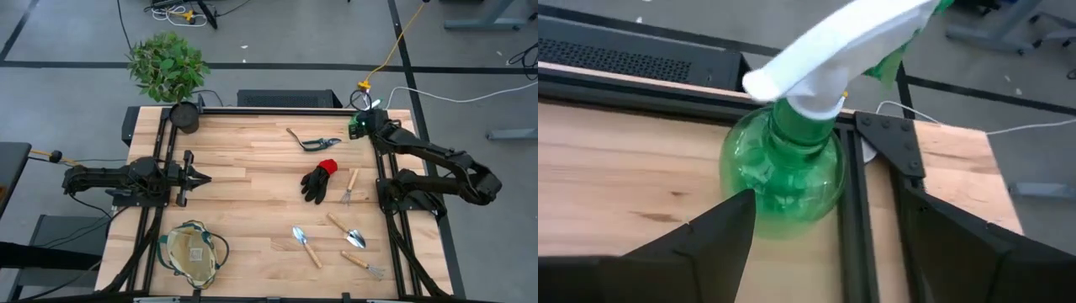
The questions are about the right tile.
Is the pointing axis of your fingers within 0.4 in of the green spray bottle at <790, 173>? no
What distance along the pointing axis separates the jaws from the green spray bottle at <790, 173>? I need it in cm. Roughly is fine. 5 cm
